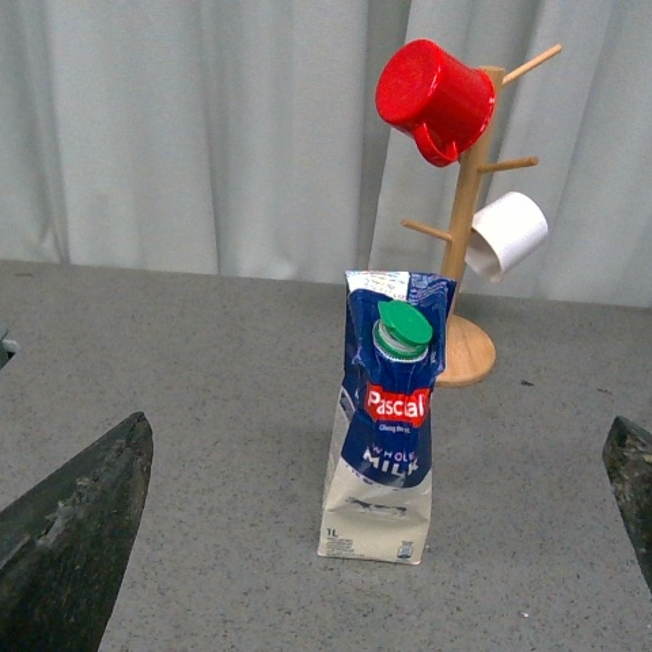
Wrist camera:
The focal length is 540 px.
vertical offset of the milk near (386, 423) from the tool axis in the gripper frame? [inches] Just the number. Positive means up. -4.6
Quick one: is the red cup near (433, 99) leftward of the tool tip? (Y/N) N
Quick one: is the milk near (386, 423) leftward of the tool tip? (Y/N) N
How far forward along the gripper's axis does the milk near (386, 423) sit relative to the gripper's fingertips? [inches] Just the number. 5.9
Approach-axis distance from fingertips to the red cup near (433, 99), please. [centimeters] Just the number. 35.6
